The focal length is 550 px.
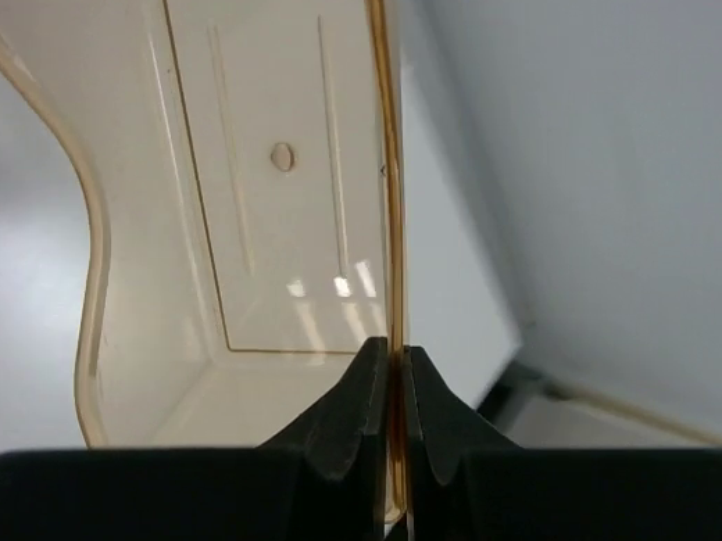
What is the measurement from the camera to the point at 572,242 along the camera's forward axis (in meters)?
0.61

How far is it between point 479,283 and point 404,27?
0.981ft

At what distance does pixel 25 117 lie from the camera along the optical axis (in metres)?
0.31

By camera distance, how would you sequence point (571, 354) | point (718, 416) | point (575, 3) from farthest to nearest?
point (571, 354) → point (718, 416) → point (575, 3)

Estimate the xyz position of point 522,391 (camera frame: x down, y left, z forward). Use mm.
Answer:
(202, -269, 888)

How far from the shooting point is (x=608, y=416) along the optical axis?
808 millimetres

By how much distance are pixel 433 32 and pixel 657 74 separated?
0.21 meters

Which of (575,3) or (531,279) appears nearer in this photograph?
(575,3)

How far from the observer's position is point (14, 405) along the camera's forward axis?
339 millimetres

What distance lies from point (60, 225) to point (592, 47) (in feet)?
1.35

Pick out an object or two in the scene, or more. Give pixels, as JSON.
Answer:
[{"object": "clear amber box", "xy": [267, 144]}]

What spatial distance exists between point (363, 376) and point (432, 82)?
469 mm

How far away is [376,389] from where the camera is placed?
10.4 centimetres

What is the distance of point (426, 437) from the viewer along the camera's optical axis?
0.08 metres

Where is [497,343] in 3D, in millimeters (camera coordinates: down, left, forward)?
(95, -178, 698)

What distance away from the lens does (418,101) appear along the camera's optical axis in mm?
518

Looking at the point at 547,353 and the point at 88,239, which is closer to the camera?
the point at 88,239

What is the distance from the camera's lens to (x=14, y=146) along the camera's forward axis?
313 millimetres
